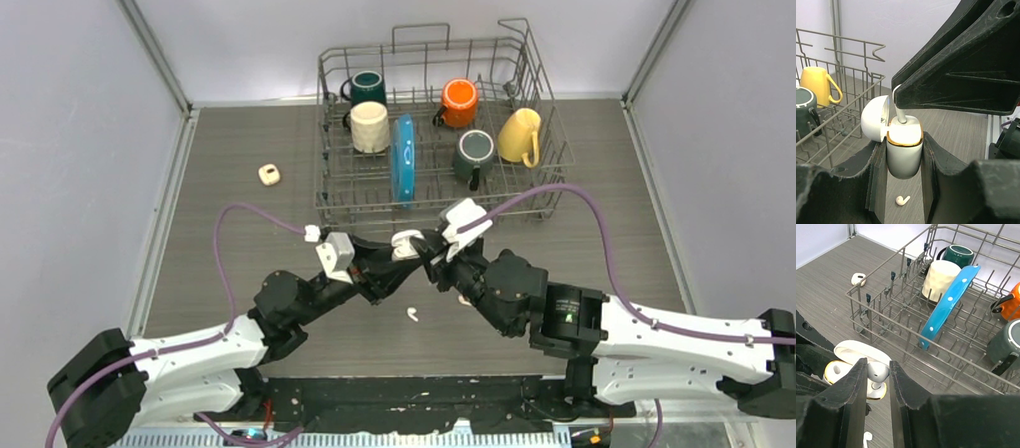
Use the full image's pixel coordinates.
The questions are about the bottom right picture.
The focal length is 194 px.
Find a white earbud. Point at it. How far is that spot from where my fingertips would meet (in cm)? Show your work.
Where the fingertips would meet: at (877, 365), depth ≈ 14.9 cm
White earbud: at (878, 371), depth ≈ 14.5 cm
Ahead = object depth - fingertip depth = 14.5 - 14.9 = -0.4 cm
Right of the fingertips ≈ 0.1 cm
Down from the fingertips ≈ 0.3 cm
Straight-line distance = √(ahead² + right² + down²) = √((-0.4)² + 0.1² + 0.3²) = 0.5 cm
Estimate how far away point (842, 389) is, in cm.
8.8
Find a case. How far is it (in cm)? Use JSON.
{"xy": [837, 371], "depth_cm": 16.1}
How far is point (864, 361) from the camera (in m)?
0.14
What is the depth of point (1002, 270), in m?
0.59
